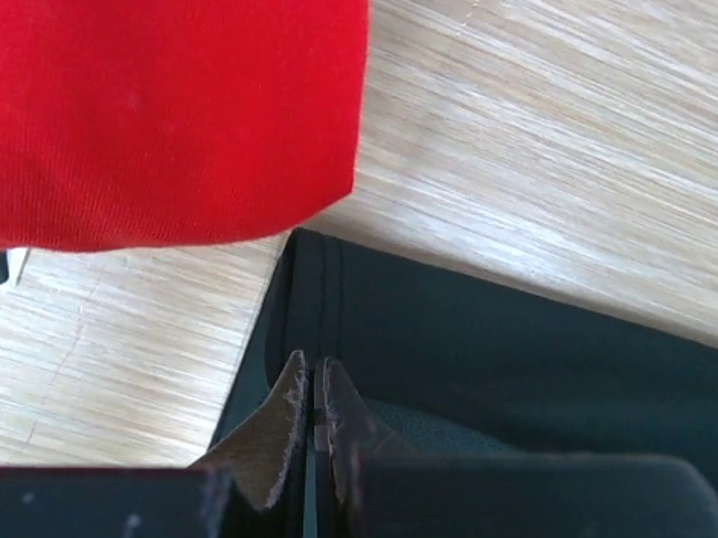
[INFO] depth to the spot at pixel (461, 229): 0.21 m.
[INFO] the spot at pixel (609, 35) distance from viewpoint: 0.20 m.
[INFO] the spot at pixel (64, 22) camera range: 0.08 m.
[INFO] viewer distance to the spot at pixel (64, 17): 0.08 m.
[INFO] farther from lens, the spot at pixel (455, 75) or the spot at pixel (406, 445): The spot at pixel (455, 75).
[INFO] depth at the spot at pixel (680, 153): 0.21 m.
